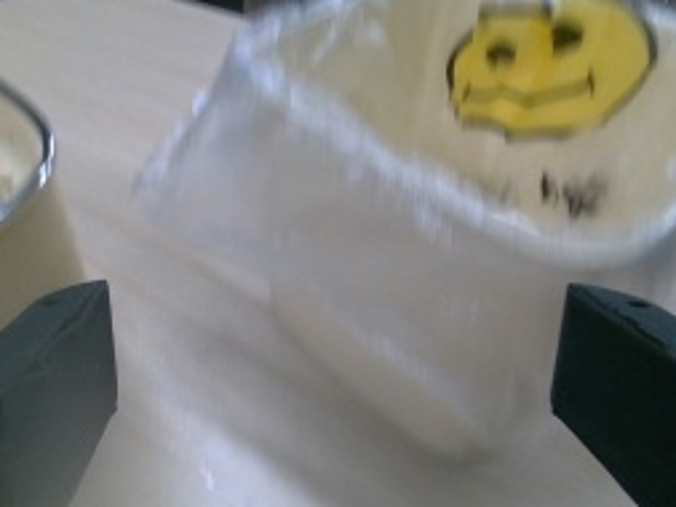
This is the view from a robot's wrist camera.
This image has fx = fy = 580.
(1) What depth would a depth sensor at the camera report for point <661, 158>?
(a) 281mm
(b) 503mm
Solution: (a)
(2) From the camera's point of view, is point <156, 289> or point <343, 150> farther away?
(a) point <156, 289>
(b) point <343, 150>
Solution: (a)
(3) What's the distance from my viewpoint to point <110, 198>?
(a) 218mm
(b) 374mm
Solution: (b)
